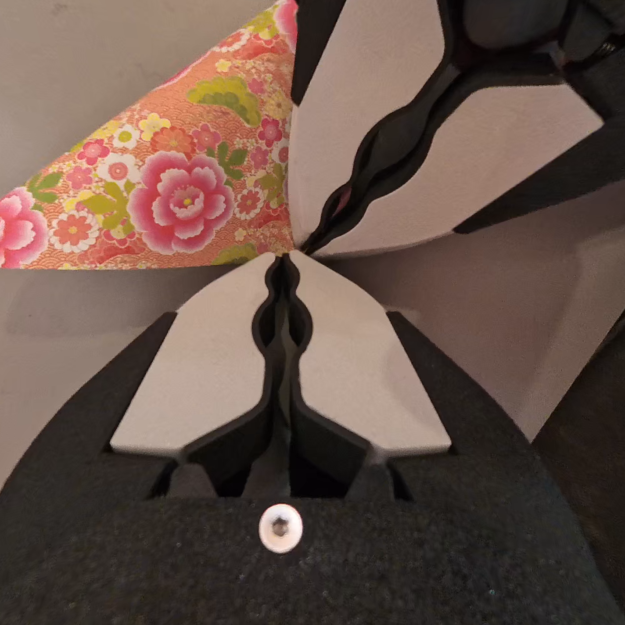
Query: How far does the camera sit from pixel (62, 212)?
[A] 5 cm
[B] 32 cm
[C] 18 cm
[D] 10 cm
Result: [D] 10 cm
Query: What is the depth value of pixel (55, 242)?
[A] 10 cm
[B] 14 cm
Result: [A] 10 cm
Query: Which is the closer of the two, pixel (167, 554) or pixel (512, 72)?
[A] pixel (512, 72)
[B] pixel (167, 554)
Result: [B] pixel (167, 554)
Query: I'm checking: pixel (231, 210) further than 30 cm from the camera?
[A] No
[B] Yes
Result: [A] No
